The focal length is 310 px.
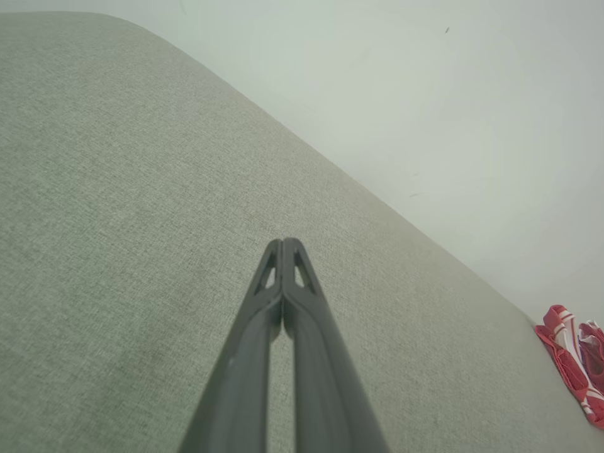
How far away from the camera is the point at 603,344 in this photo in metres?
0.51

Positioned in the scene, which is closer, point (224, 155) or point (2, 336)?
point (2, 336)

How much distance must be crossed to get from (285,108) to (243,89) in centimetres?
9.1

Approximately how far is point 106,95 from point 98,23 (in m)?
0.18

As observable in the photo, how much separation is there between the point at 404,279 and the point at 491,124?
439 mm

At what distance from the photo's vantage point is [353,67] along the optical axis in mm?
574

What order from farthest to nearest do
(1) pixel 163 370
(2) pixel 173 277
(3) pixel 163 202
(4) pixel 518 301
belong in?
(4) pixel 518 301 > (3) pixel 163 202 > (2) pixel 173 277 > (1) pixel 163 370

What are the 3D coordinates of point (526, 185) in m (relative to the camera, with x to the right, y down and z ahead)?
(0.462, -0.085, 0.657)

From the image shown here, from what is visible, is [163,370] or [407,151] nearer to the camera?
[163,370]

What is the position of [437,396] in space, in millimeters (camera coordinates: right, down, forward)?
(114, 142, 255)

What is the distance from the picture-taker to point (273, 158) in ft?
1.13

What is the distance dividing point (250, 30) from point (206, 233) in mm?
494

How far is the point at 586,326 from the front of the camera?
1.767 ft

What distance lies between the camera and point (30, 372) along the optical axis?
116 millimetres

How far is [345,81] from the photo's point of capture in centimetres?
58.7

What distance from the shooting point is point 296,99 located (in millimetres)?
611

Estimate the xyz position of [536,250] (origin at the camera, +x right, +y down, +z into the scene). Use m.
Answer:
(0.540, 0.055, 0.731)

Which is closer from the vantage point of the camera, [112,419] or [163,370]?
[112,419]

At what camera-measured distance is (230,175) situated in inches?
10.66

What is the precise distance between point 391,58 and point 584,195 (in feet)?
1.62

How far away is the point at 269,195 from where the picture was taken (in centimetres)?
28.7

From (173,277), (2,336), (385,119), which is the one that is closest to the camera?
(2,336)

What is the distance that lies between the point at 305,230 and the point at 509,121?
1.754 feet
